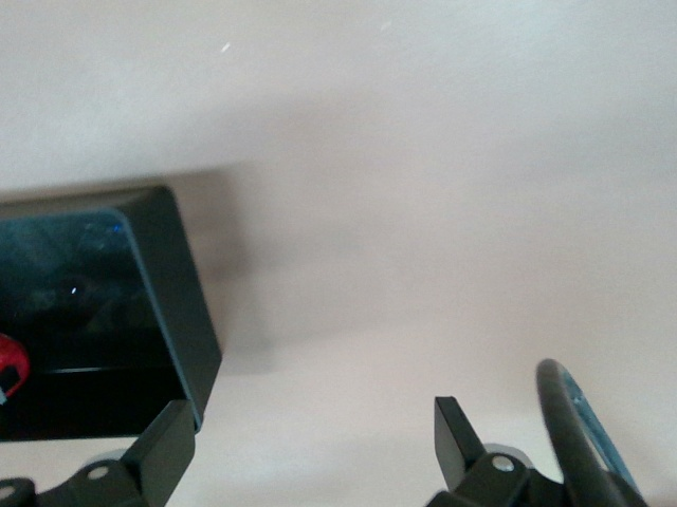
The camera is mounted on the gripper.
1. Which is more close to camera, the spot at pixel (x=532, y=439) or the spot at pixel (x=79, y=38)?
the spot at pixel (x=79, y=38)
2. Could you tell me how far apart the spot at pixel (x=555, y=176) and the spot at pixel (x=79, y=38) really are (cm)? Round it. Say it as you would aloud.
forty-five centimetres
3. How far is the spot at pixel (x=566, y=160) from the spot at pixel (x=131, y=275) (cm)? Round it. Say it as you would aloud.
forty-four centimetres
4. How far does the spot at pixel (x=566, y=160) lie from the point of view of this shot (cm)? Round it. Say it as you would aloud.
thirty-seven centimetres
5. The spot at pixel (x=563, y=279) and the spot at pixel (x=386, y=307): distance (cm)? Round it. Say it as you would aloud.
eighteen centimetres
